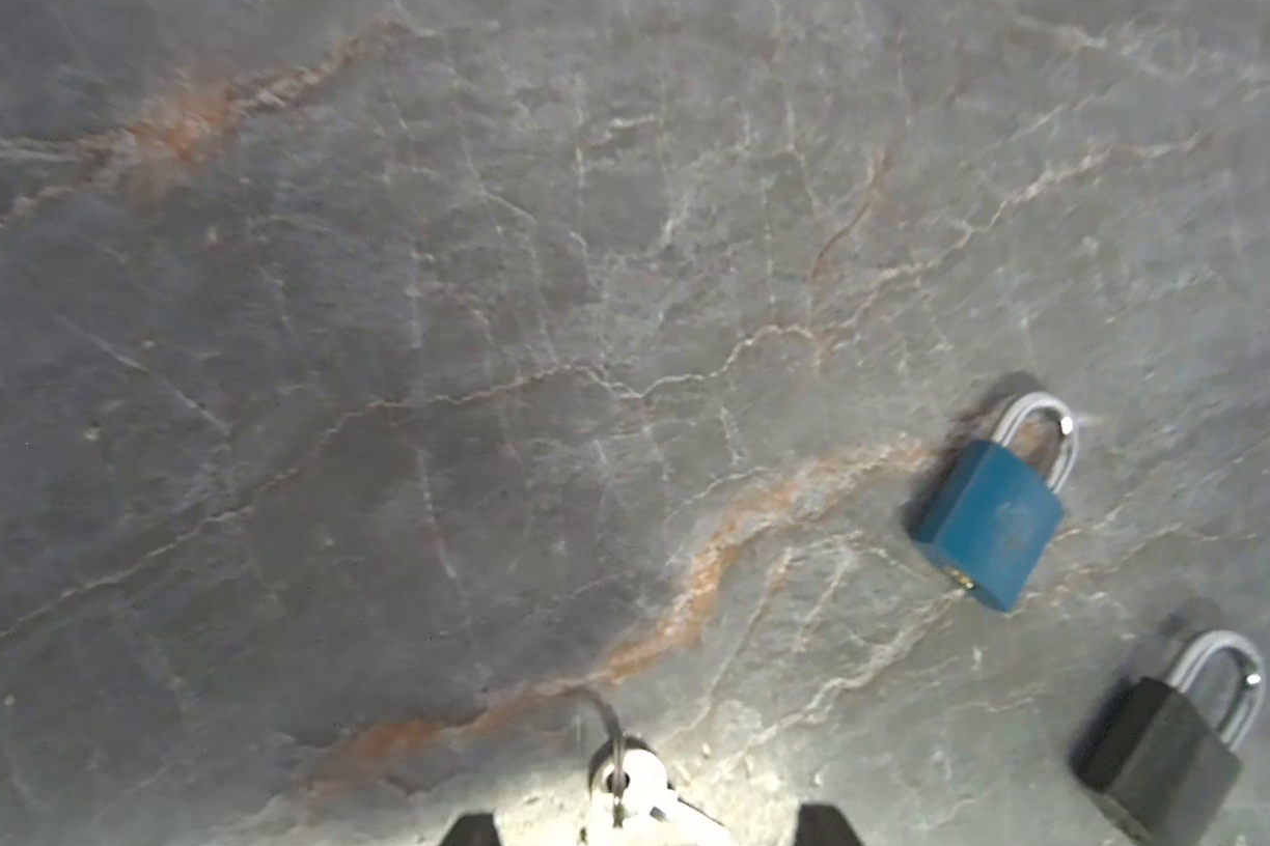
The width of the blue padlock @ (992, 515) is 2.5 centimeters.
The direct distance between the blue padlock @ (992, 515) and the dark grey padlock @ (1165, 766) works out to 6.9 centimeters.
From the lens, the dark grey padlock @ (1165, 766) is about 15.3 centimeters away.
